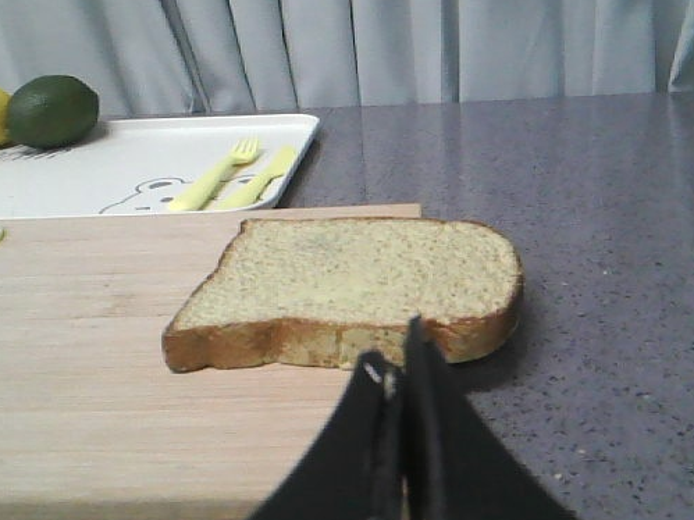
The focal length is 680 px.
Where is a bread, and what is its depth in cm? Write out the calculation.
Position in the image: (366, 287)
Endpoints: (189, 296), (523, 287)
Apparent size = √((523 - 189)² + (296 - 287)²) = 334 px
Physical size ≈ 14.1 cm
Distance from the camera = focal length · physical size / apparent size = 680 · 14.1 / 334 = 28.7 cm
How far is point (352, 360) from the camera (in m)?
0.266
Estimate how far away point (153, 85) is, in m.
0.783
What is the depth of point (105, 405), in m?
0.256
